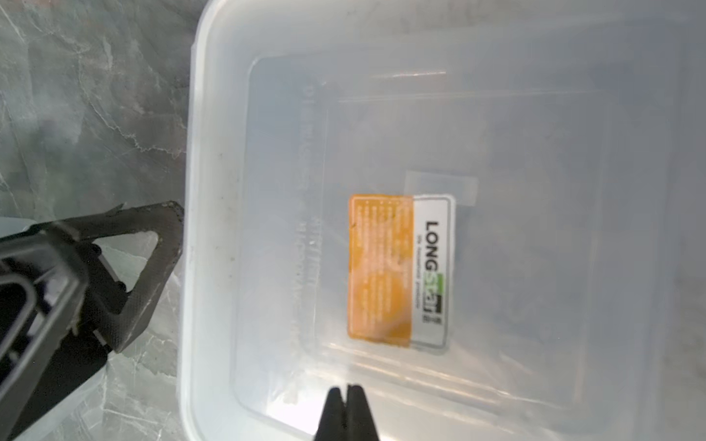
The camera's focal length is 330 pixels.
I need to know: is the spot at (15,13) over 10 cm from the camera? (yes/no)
yes
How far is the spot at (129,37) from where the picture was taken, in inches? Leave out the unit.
9.4
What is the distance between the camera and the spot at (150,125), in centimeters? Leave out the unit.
23.2
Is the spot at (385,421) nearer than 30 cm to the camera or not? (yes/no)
yes
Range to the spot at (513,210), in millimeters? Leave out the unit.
158
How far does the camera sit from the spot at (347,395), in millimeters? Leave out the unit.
87
